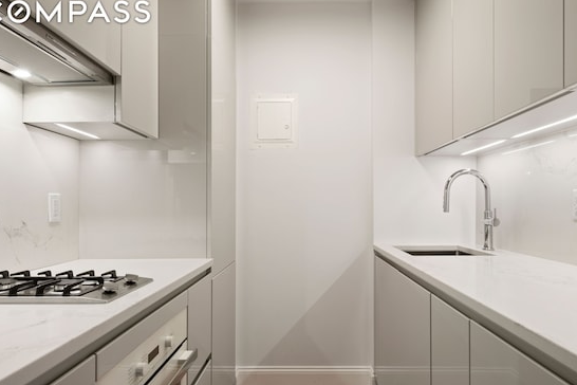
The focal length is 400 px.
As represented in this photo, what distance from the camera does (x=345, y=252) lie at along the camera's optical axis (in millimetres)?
2565

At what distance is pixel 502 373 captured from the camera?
842mm

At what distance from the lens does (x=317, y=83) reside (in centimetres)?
262

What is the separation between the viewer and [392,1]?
254 centimetres

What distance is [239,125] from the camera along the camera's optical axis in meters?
2.61

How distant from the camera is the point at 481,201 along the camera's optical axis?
7.86 feet

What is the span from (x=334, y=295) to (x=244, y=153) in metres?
1.09

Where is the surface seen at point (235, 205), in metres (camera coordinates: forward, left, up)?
(2.52, 0.34, -0.09)

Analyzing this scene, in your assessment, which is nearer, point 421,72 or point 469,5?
point 469,5

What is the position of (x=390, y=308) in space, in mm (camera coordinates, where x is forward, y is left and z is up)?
(2022, -530, -601)

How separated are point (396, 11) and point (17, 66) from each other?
2.13 metres

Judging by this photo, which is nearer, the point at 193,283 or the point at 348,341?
the point at 193,283

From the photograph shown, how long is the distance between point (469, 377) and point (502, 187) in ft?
4.35

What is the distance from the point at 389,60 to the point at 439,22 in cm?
51

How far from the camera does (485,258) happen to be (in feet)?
5.55

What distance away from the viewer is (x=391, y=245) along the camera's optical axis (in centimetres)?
235

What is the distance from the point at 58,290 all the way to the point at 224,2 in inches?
69.9

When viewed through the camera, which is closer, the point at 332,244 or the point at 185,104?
the point at 185,104

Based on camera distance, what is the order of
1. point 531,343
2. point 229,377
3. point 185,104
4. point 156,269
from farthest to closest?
point 229,377 → point 185,104 → point 156,269 → point 531,343

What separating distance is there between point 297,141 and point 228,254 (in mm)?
863

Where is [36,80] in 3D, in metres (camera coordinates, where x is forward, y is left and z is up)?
(1.44, 0.89, 0.39)

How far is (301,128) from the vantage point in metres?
2.61

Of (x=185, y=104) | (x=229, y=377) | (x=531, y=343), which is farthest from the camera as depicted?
(x=229, y=377)
